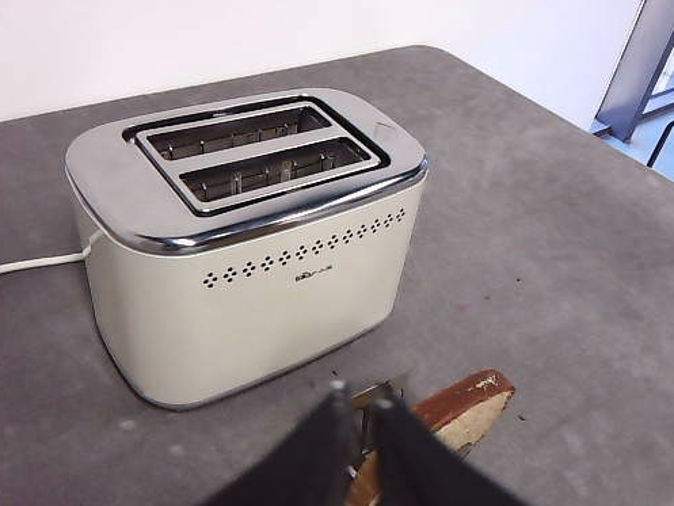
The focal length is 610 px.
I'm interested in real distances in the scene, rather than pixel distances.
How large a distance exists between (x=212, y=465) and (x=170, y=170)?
0.215 meters

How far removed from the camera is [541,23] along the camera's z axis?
55.65 inches

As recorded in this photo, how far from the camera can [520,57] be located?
1437 mm

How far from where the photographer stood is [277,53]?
976 millimetres

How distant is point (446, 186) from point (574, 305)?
233mm

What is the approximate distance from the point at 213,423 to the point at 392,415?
397 millimetres

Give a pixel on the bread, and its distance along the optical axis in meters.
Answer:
(460, 406), 0.365 meters

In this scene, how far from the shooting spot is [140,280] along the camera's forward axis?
383 millimetres

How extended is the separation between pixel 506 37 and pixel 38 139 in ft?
3.282

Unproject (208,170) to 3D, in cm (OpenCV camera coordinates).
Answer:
(-8.8, -5.7, 43.0)

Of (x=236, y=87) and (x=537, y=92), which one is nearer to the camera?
(x=236, y=87)

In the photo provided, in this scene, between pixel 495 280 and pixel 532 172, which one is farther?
pixel 532 172

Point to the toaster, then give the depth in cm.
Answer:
(250, 244), 39.1 cm

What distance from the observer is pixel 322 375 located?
0.529 metres

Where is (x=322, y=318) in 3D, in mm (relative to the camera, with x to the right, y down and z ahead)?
(-12, 52, 488)

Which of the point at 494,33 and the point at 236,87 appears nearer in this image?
the point at 236,87

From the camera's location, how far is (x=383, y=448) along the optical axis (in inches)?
3.88

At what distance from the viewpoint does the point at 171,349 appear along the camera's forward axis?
0.424 metres

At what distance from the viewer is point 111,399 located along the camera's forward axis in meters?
0.486
